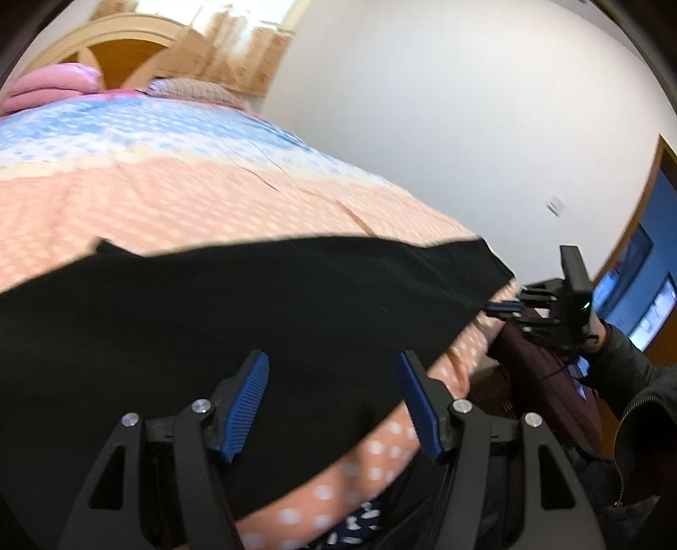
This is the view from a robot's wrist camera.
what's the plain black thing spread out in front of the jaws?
A piece of black cloth
Based on this photo, what's the distance between pixel (330,451) and the white wall at pixel (466,106) (inches)?
I'd say 65.2 in.
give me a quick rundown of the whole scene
The view is of a bedroom, with a bed under a pink, white and blue polka-dot cover and black fabric laid across the near end. Pillows, a wooden headboard and patterned curtains are at the back, with a pale wall and a doorway to the right. Someone's dark-sleeved arm is at the right, holding another gripper by the edge of the black fabric.
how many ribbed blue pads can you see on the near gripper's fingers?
Two
how far away is pixel (154,114) from the camera in this shot
(in inches)
I'd say 19.7 in.
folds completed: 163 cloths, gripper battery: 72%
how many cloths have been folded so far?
163 cloths have been folded so far.
ok so pixel (330,503) and the white wall at pixel (466,106), which one is further away from the camera in this shot
I think the white wall at pixel (466,106).
